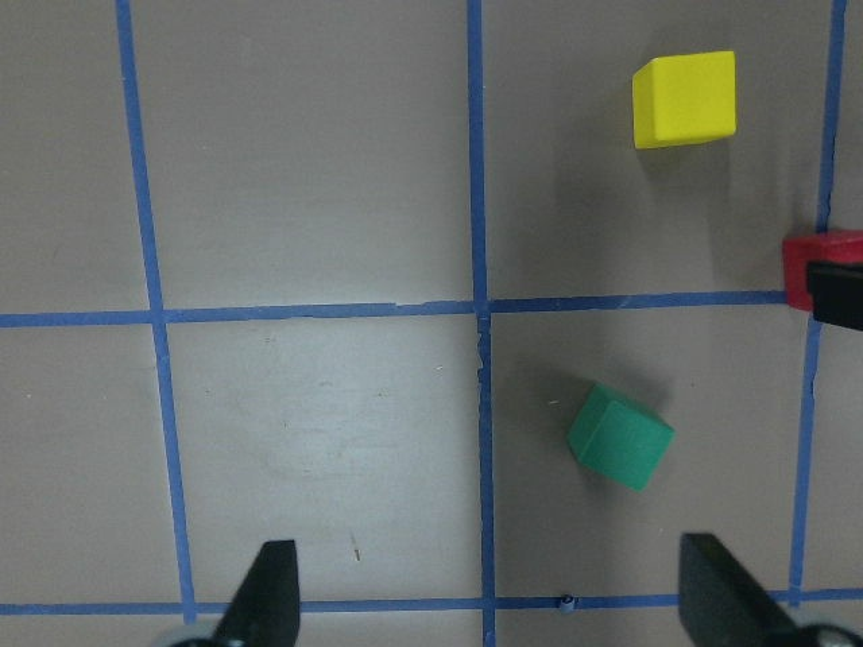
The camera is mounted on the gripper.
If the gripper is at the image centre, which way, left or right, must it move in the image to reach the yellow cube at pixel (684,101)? Right
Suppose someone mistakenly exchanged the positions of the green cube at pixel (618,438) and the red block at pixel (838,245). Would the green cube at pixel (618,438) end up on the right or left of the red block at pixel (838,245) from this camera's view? Right
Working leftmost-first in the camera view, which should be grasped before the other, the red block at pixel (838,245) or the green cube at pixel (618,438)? The green cube
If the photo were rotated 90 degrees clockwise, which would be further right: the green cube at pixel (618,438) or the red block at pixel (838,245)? The red block
